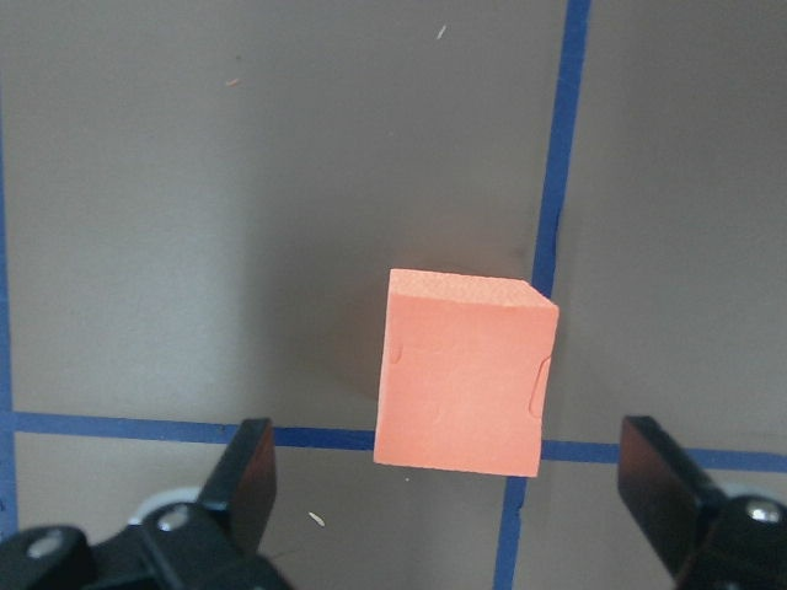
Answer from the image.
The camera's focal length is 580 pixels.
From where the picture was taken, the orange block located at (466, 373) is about twenty centimetres away.
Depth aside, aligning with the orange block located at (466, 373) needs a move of one centimetre right and zero centimetres up.
